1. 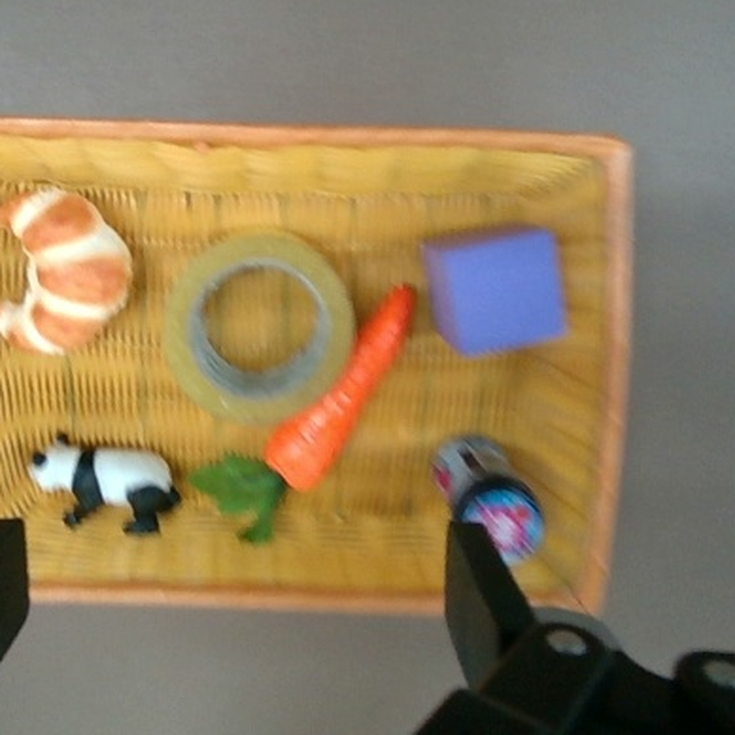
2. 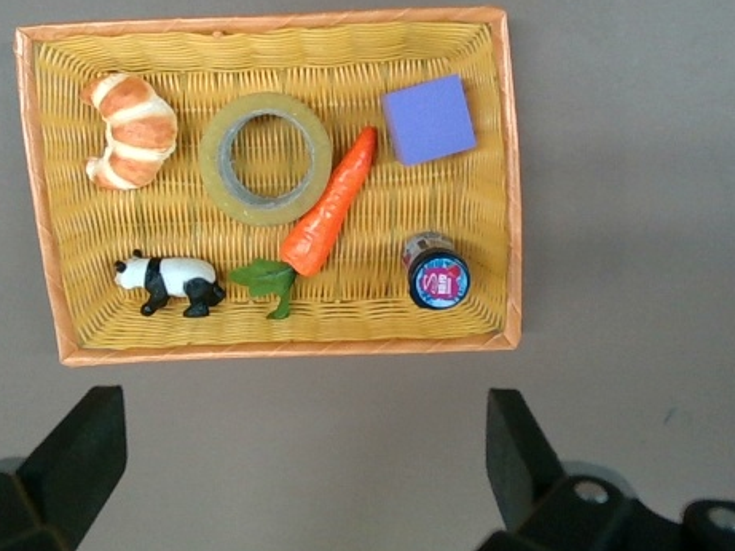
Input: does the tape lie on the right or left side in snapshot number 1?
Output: left
